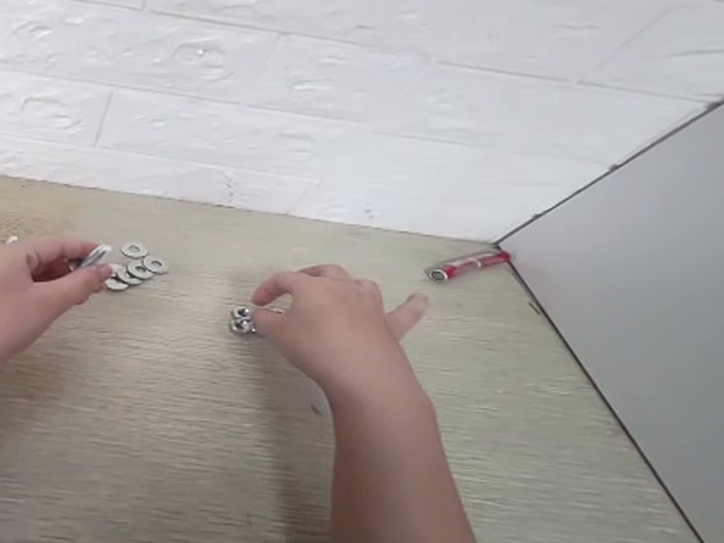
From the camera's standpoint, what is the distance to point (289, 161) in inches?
19.57

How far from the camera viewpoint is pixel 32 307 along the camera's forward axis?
0.773 ft

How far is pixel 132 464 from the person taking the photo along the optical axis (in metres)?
0.314

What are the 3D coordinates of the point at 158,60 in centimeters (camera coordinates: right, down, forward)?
(-12.0, -19.0, 35.7)

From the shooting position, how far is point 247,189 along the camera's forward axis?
0.517 metres

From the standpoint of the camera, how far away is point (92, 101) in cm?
37.3

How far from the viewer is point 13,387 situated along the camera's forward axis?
29.7cm

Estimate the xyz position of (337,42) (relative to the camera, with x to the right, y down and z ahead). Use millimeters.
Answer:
(-8, -199, 391)

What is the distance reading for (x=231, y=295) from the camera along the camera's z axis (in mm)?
451

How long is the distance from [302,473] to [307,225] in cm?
28.9

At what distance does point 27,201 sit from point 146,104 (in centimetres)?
15.0

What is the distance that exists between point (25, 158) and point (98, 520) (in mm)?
345

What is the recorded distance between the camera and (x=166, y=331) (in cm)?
39.7

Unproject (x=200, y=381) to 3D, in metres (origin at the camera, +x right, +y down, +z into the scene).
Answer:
(-0.096, 0.098, 0.381)

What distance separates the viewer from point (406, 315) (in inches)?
15.84
